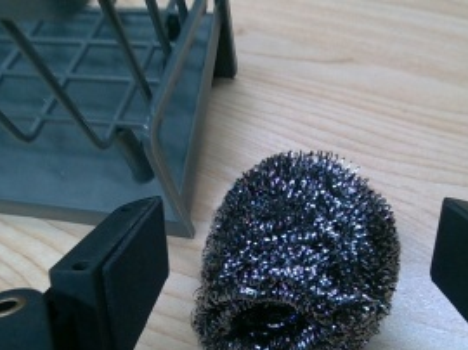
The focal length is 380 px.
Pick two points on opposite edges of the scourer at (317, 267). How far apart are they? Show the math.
Real span ≈ 5.2 cm
Opposite edges: (205, 249), (395, 281)
Span in the image = √((395 − 205)² + (281 − 249)²) = 193 px
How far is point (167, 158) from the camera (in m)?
0.144
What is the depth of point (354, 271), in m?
0.090
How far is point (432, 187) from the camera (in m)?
0.158
